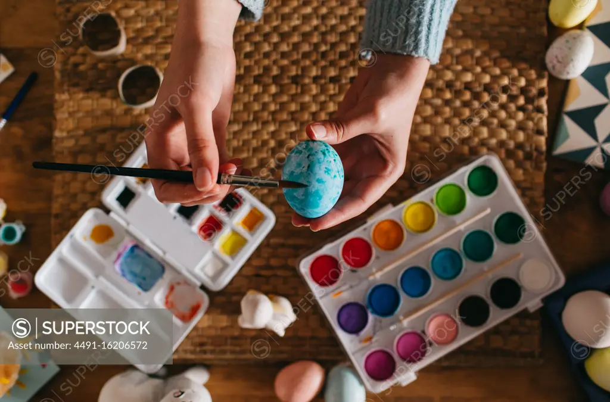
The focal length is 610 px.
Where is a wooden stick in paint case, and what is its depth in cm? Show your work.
Pixel: (413, 252)
Opposite edges: (320, 298), (491, 209)
Size in the image = sqrt((491 - 320)^2 + (298 - 209)^2) = 193 px
Real size: about 18.6 cm
Depth = focal length * real size / size in the image = 610 * 18.6 / 193 = 58.8 cm
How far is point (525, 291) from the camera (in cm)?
59.3
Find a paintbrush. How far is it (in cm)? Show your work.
Pixel: (166, 174)
Opposite edges: (31, 164), (305, 186)
Size in the image = sqrt((305 - 31)^2 + (186 - 164)^2) = 275 px
Real size: about 20.4 cm
Depth = focal length * real size / size in the image = 610 * 20.4 / 275 = 45.3 cm
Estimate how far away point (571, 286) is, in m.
0.599
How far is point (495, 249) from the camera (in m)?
0.599
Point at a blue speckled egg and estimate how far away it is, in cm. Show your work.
Pixel: (315, 176)
Opposite edges: (312, 217), (314, 141)
Size in the image = sqrt((314 - 312)^2 + (217 - 141)^2) = 76 px
Real size: about 5.9 cm
Depth = focal length * real size / size in the image = 610 * 5.9 / 76 = 47.4 cm
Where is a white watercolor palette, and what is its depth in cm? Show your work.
Pixel: (432, 274)
Opposite edges: (335, 330), (531, 217)
Size in the image = sqrt((531 - 335)^2 + (330 - 217)^2) = 226 px
Real size: about 22.0 cm
Depth = focal length * real size / size in the image = 610 * 22.0 / 226 = 59.4 cm
